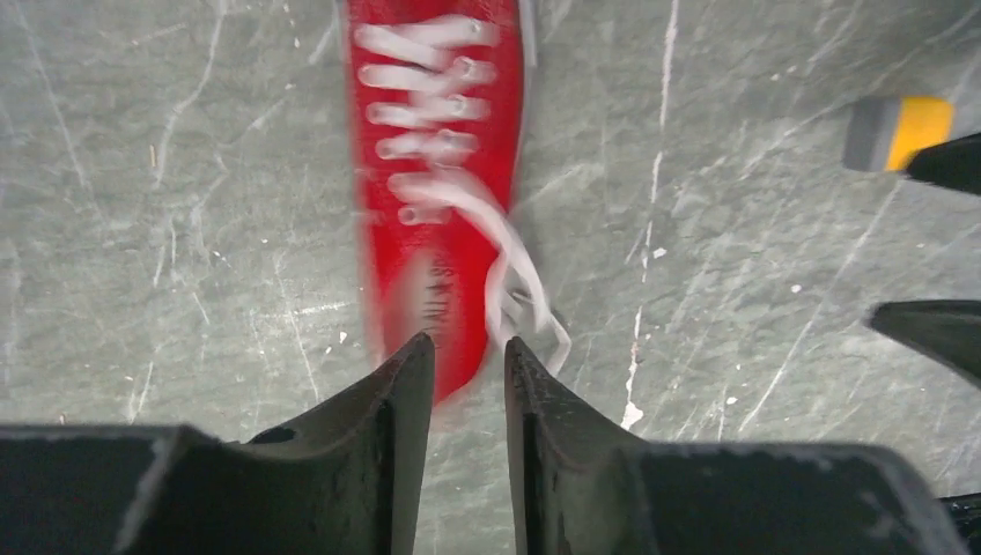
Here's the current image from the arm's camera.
> Are the gripper and the red sneaker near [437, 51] aligned to within 10 mm?
No.
> The red sneaker — how far ahead of the fingertips along the approach axis in mm?
166 mm.
